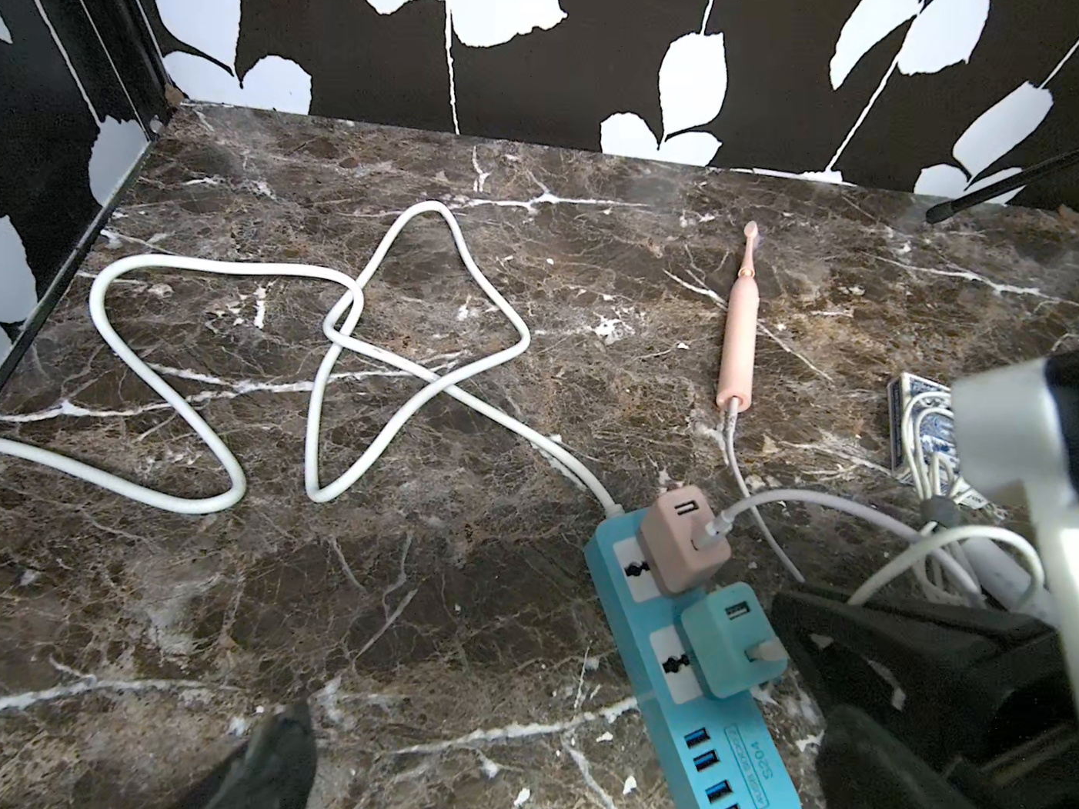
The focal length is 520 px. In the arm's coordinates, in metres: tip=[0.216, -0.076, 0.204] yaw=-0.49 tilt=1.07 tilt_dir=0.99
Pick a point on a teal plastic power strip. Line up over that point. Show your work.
Teal plastic power strip: at (710, 757)
Going straight down, the gripper lands at: (491, 780)
Error right in the picture ≈ 0.102 m
Error up in the picture ≈ 0.009 m
Picture right, in the arm's axes = (cos(yaw), sin(yaw)) = (cos(-0.49), sin(-0.49)) = (0.882, -0.471)
Picture up, in the arm's axes = (-sin(yaw), cos(yaw)) = (0.471, 0.882)
Move = error right * picture right + error up * picture up = 0.102 * (0.882, -0.471) + 0.009 * (0.471, 0.882) = (0.094, -0.040) m
Goal = tip + move = (0.216, -0.076) + (0.094, -0.040) = (0.310, -0.116) m
Length of the move = sqrt(0.094^2 + (-0.040)^2) = 0.102 m
Already lined up (within 0.02 m)? 0.102 >= 0.02, so no
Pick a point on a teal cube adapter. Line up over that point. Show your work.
Teal cube adapter: at (729, 639)
Going straight down, the gripper lands at: (491, 780)
Error right in the picture ≈ 0.098 m
Error up in the picture ≈ 0.049 m
Picture right, in the arm's axes = (cos(yaw), sin(yaw)) = (cos(-0.49), sin(-0.49)) = (0.882, -0.471)
Picture up, in the arm's axes = (-sin(yaw), cos(yaw)) = (0.471, 0.882)
Move = error right * picture right + error up * picture up = 0.098 * (0.882, -0.471) + 0.049 * (0.471, 0.882) = (0.110, -0.003) m
Goal = tip + move = (0.216, -0.076) + (0.110, -0.003) = (0.326, -0.079) m
Length of the move = sqrt(0.110^2 + (-0.003)^2) = 0.110 m
Already lined up (within 0.02 m)? 0.110 >= 0.02, so no
